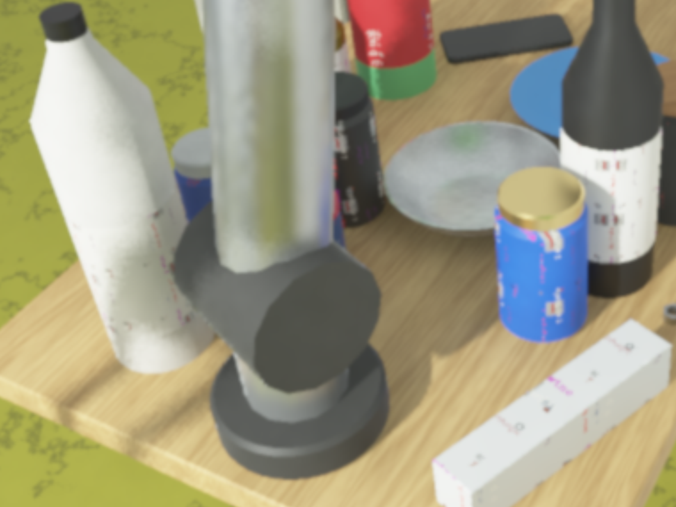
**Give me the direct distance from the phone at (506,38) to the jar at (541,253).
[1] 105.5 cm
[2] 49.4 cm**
[2] 49.4 cm

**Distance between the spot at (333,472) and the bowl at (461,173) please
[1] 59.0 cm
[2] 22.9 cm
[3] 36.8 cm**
[3] 36.8 cm

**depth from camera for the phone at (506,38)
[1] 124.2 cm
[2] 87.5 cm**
[1] 124.2 cm

